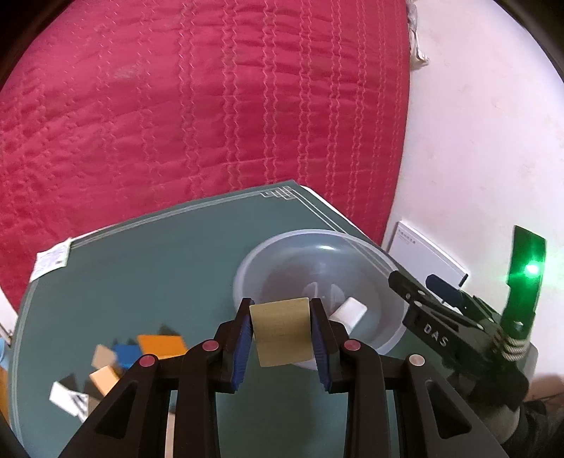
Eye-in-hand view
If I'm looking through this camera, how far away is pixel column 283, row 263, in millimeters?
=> About 320 mm
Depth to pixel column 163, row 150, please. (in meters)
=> About 0.406 m
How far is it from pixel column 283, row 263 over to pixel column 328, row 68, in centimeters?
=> About 54.0 cm
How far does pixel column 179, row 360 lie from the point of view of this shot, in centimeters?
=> About 6.8 cm
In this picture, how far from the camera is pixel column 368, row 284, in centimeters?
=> About 29.8 cm
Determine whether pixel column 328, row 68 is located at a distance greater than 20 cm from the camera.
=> Yes
